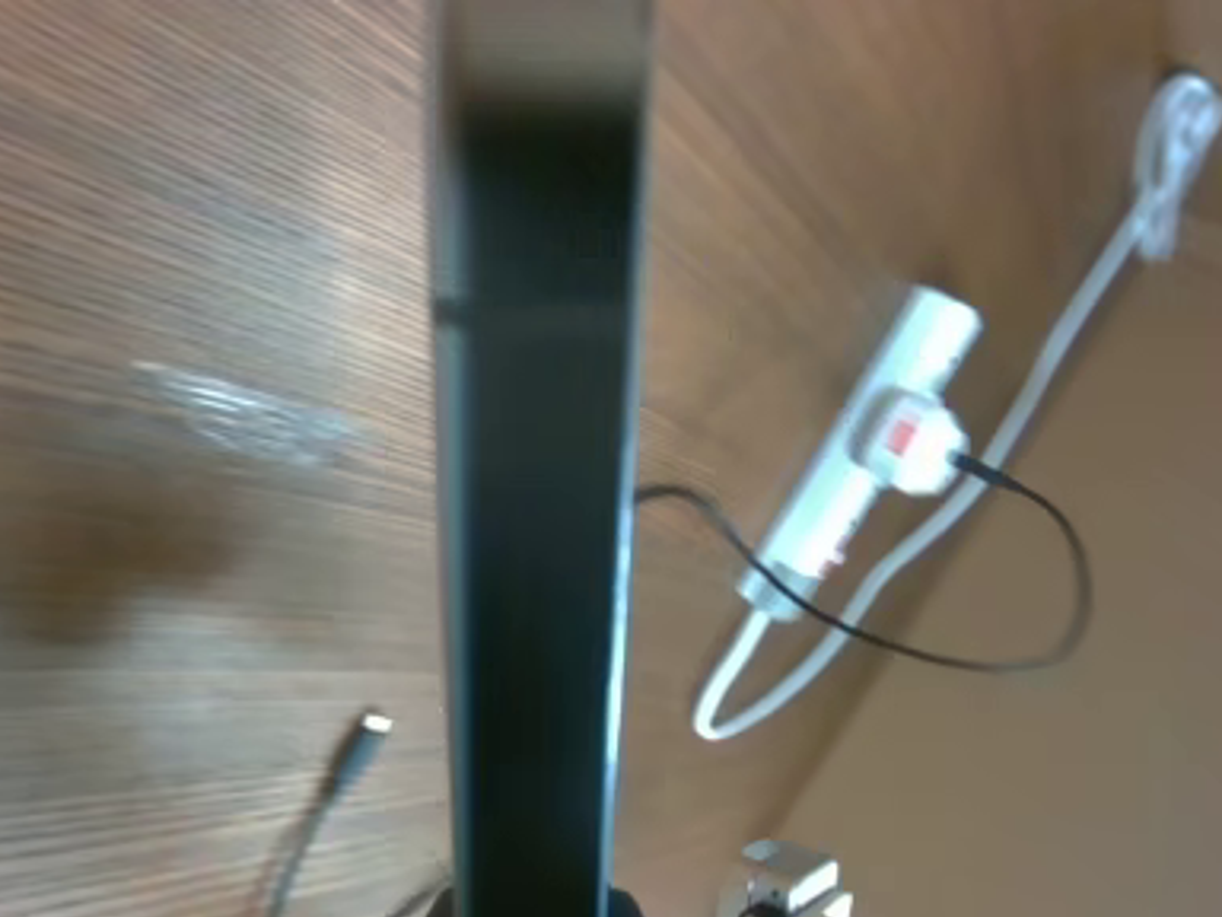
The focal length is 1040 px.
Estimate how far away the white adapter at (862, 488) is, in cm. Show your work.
Actual size ≈ 18.7 cm
Edge pixels: (800, 593), (970, 309)
Size in the image = √((970 − 800)² + (593 − 309)²) = 331 px
Distance from the camera = focal length × actual size ÷ size in the image = 1040 × 18.7 ÷ 331 = 58.8 cm
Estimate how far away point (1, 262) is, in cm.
22.0
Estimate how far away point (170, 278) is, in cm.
25.0
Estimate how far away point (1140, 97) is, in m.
0.66
